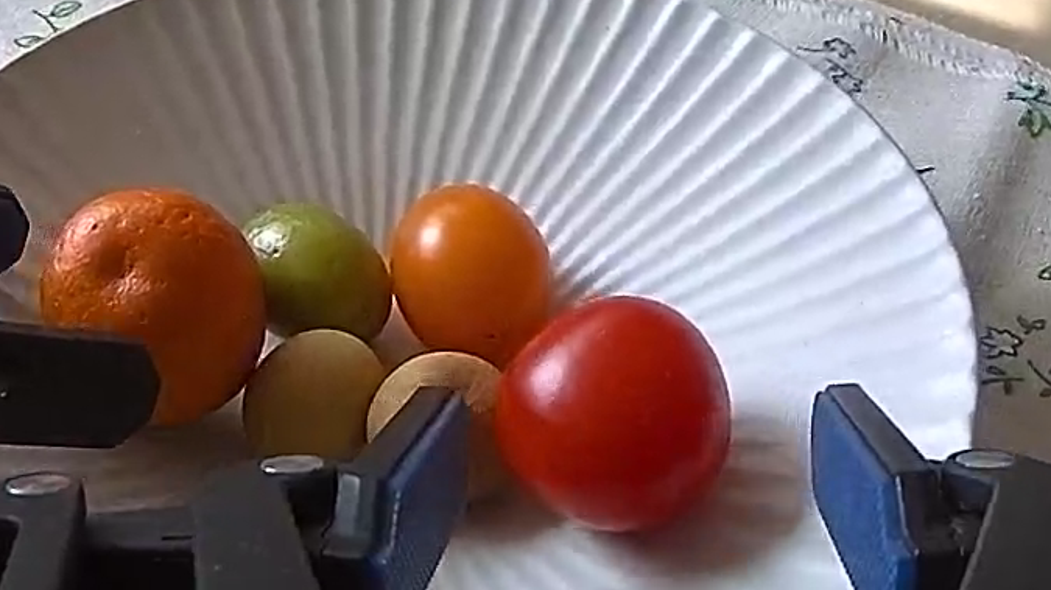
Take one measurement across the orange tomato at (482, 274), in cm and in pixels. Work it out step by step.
Real span ≈ 3.1 cm
Edges: (389, 250), (550, 292)
Span in the image = √((550 − 389)² + (292 − 250)²) = 166 px
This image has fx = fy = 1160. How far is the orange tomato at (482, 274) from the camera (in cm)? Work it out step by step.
Depth = focal length × real span ÷ span in the image = 1160 × 3.1 ÷ 166 = 21.7 cm
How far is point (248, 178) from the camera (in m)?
0.24
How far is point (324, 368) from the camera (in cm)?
19.1
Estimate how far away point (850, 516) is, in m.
0.11
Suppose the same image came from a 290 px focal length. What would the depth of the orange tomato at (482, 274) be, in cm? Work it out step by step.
Depth = focal length × real span ÷ span in the image = 290 × 3.1 ÷ 166 = 5.4 cm
